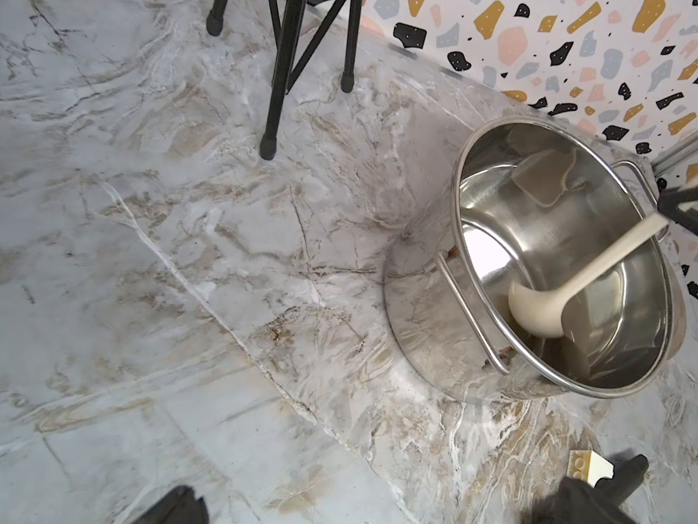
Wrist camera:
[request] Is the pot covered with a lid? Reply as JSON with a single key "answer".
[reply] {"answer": "no"}
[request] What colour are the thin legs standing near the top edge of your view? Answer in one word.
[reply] Black
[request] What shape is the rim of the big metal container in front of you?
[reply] The rim is round.
[request] Does the camera see point (x=618, y=120) from a shorter distance than point (x=204, y=195)? (yes/no)
[reply] No.
[request] Point (x=695, y=330) further away than point (x=90, y=210)? (yes/no)
[reply] Yes.
[request] What's the distance from my viewpoint to the cream-white spoon at (x=539, y=309)?
[reply] ~39.8cm.
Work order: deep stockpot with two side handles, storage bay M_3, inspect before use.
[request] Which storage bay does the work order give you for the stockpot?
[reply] The work order gives storage bay M_3.
